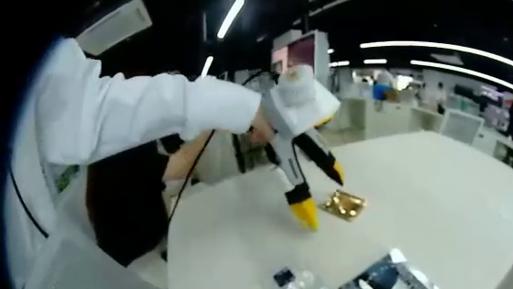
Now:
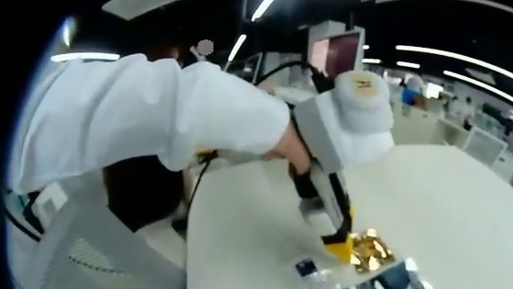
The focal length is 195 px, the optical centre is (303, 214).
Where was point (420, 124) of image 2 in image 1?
[394, 116]
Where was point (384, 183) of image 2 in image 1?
[360, 178]
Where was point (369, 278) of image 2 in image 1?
[352, 278]
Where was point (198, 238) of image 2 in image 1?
[177, 262]
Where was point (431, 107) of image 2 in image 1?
[403, 98]
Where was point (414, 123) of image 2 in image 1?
[388, 116]
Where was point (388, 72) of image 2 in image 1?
[357, 72]
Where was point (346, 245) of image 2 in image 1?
moved
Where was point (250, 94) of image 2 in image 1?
moved
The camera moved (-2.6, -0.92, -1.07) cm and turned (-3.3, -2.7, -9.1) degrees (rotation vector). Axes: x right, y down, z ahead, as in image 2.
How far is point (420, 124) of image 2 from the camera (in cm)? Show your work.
Match in image 1: (394, 116)
Lens distortion: too large to triangulate
Estimated depth ≈ 203.0 cm
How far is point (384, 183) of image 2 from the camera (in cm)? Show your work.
Match in image 1: (360, 178)
Lens distortion: too large to triangulate
Estimated depth ≈ 39.9 cm
